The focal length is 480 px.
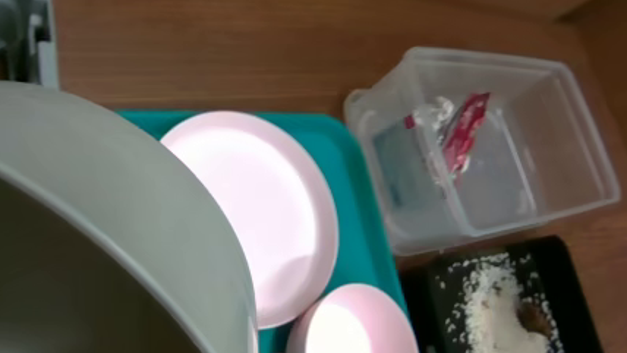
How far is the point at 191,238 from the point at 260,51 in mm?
439

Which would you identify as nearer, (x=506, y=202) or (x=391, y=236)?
(x=391, y=236)

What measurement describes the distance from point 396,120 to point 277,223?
15.1cm

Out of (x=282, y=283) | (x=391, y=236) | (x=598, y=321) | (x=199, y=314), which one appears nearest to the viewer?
(x=199, y=314)

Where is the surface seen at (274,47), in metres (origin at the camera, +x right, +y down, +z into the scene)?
(-0.042, -0.135, 0.509)

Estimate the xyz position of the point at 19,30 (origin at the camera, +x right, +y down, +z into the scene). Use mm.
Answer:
(-194, -97, 298)

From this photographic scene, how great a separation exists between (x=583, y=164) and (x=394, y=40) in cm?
28.3

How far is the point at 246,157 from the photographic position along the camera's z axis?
431 mm

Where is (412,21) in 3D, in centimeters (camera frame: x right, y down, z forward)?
(13.1, -21.0, 68.1)

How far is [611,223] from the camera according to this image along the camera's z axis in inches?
32.41

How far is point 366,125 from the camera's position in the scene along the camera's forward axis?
50.6cm

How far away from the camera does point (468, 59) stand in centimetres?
52.1

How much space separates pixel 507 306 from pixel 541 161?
0.212m

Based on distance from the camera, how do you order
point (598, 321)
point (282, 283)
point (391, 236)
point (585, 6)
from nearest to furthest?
point (282, 283) → point (391, 236) → point (598, 321) → point (585, 6)

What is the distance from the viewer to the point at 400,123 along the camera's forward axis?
46.6 centimetres

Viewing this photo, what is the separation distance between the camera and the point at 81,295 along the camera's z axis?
12.0cm

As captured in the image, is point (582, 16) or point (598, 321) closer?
point (598, 321)

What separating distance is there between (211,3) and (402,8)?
0.990 feet

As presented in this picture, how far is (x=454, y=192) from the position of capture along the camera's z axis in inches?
16.80

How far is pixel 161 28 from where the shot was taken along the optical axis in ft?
1.423

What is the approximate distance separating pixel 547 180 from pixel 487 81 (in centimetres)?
18.1

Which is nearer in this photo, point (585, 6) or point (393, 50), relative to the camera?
point (393, 50)

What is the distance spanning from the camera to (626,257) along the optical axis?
81.0 centimetres
